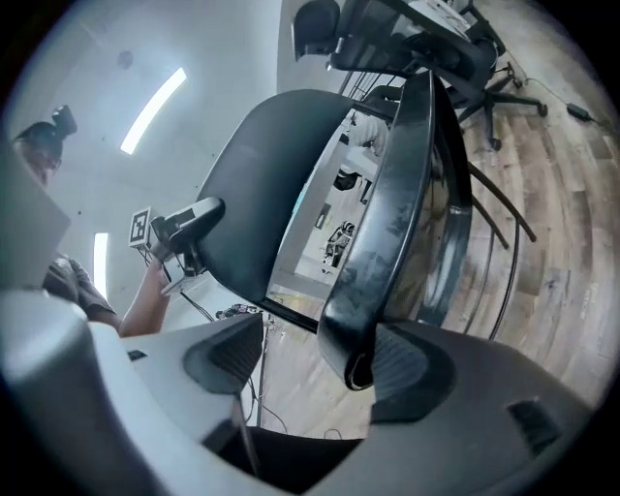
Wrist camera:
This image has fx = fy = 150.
Relative to the camera, point x=332, y=176 sits at a depth of 0.456 metres.
Looking through the camera, point x=320, y=295 is about 0.489 metres away.
Out of point x=338, y=258 and point x=276, y=278, closest to the camera is point x=276, y=278.
The camera sees point x=206, y=208 at a depth of 0.211 metres.
The segment joining point x=338, y=258 and point x=320, y=295 has a length of 1.393 metres.
